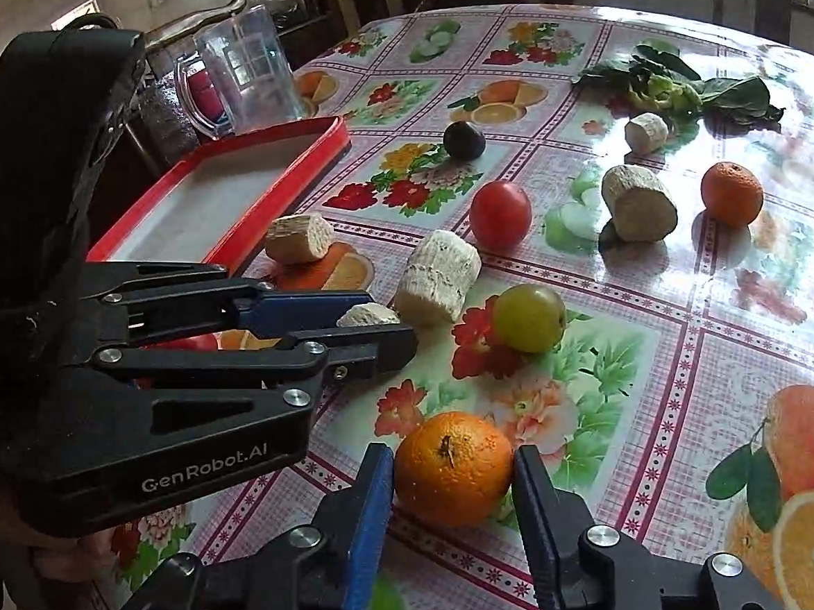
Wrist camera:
Is the green fruit at column 529, row 314 too wide relative to a 1.3 cm gripper opening?
Yes.
The tomato at column 502, row 207 is where the orange at column 452, row 470 needs to go. Does it have to move closer to the camera or farther from the camera?
Farther.
For moving the tomato at column 502, row 207 to the green fruit at column 529, row 314, state the direction in the image: up or down.
Down.
Using the wrist camera's axes, express the position of the green fruit at column 529, row 314 relative to the orange at column 452, row 470 as left/right, up/down and forward/back distances. No need to be exact.
Right: 3 cm / up: 4 cm / forward: 4 cm.
